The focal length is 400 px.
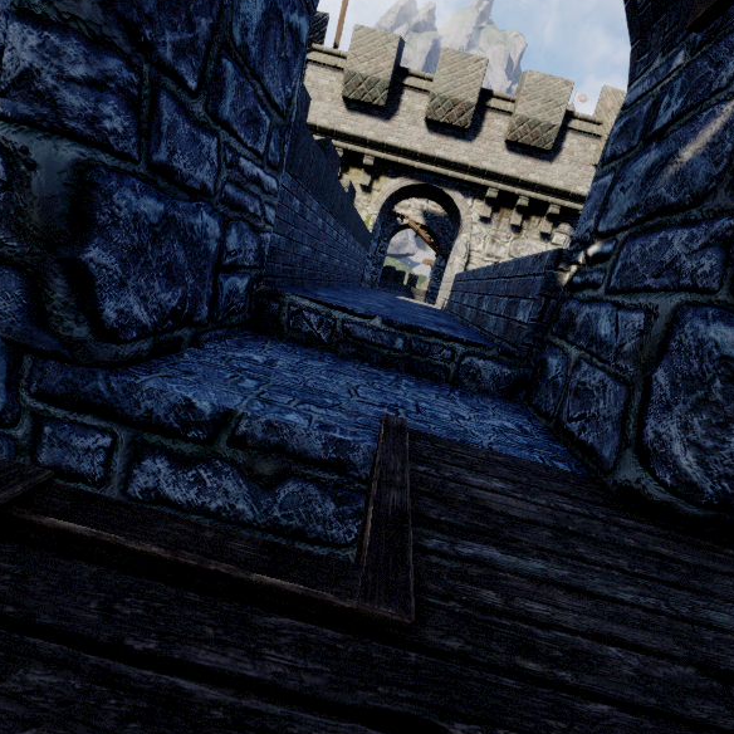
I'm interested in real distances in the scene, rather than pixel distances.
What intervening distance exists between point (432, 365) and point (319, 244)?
328 centimetres

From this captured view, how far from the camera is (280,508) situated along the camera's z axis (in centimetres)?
220

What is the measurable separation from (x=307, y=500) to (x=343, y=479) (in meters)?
0.24

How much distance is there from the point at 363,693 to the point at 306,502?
1.40 m

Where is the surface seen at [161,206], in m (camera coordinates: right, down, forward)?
(-1.10, -0.86, 2.18)

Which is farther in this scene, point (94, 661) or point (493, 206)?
point (493, 206)

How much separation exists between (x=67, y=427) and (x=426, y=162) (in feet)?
41.5

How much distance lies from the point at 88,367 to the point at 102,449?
0.45 meters

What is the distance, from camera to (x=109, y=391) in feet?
7.06

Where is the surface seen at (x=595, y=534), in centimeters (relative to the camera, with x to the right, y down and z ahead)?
(97, 71, 169)

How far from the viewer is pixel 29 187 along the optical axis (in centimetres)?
171

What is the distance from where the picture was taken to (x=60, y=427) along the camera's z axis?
2.22 meters

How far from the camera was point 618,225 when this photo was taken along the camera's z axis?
289cm

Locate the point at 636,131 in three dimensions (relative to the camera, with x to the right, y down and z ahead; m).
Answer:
(2.06, -1.80, 2.99)

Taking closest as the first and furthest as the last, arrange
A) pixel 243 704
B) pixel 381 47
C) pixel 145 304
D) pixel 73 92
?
1. pixel 243 704
2. pixel 73 92
3. pixel 145 304
4. pixel 381 47

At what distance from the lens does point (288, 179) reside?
4.09m

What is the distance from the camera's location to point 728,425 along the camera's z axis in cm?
169

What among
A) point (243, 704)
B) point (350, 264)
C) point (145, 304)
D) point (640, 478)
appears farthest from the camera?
point (350, 264)

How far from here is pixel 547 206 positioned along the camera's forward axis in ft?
41.4

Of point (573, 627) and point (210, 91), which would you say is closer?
point (573, 627)

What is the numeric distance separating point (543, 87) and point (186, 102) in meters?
12.6

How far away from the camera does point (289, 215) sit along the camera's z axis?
174 inches
